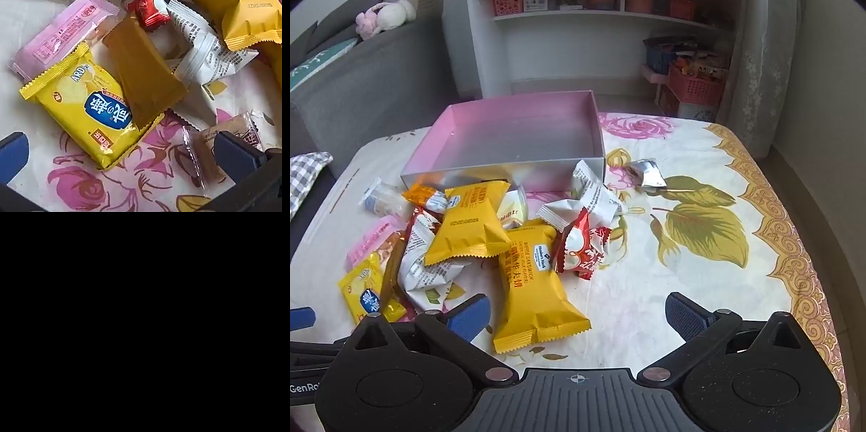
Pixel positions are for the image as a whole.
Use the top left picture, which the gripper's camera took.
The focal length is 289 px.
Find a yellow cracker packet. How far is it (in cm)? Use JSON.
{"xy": [84, 106], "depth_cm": 20.0}
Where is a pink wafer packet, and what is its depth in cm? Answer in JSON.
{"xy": [64, 31], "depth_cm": 23.5}
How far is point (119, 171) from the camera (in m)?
0.19
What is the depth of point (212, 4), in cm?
22.4
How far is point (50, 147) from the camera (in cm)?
20.3
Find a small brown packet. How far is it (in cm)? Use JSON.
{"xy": [204, 147], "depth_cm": 20.2}
